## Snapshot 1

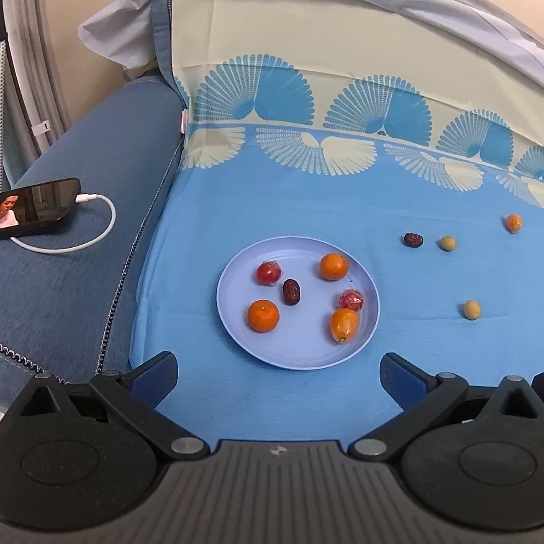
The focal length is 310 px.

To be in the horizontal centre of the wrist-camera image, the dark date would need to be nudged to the left.
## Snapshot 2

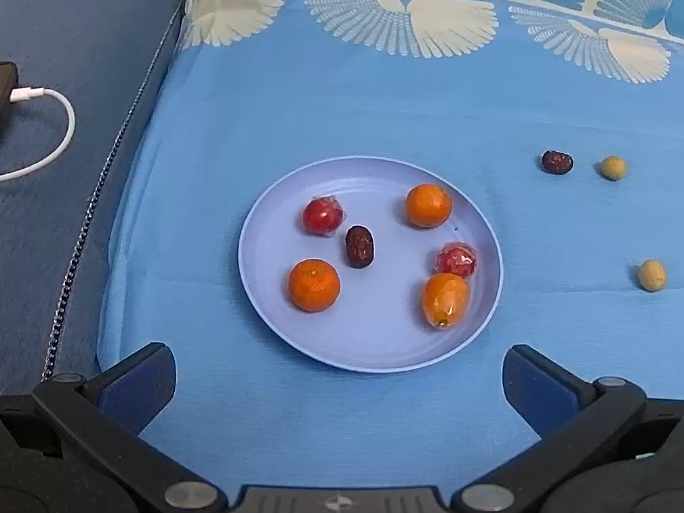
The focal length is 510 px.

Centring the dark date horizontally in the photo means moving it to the left.
